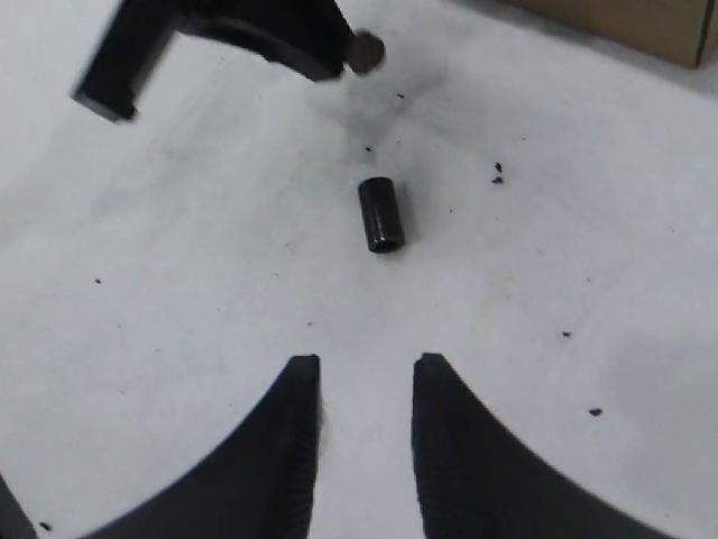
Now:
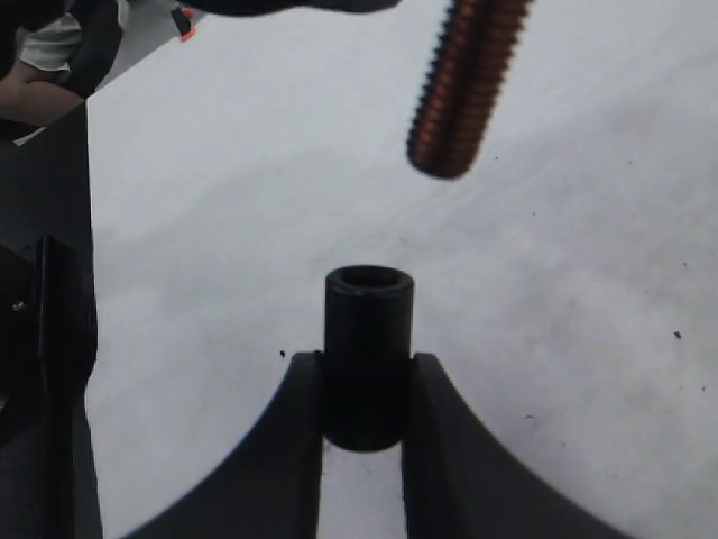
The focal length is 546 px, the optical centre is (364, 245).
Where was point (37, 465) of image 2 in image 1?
out of view
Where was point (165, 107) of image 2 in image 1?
out of view
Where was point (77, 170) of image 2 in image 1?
out of view
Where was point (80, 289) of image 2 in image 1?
out of view
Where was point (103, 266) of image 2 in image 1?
out of view
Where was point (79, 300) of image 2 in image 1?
out of view
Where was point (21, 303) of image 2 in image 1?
out of view
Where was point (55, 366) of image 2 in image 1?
out of view
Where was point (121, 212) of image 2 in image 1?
out of view
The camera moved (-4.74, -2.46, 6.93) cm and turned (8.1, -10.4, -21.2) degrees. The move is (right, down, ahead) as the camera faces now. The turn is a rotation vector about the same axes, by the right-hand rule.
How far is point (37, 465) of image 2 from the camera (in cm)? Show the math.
Match in image 1: out of view, so can't triangulate
Estimated depth ~ 31.7 cm
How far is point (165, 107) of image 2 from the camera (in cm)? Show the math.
Match in image 1: out of view, so can't triangulate
Estimated depth ~ 50.7 cm
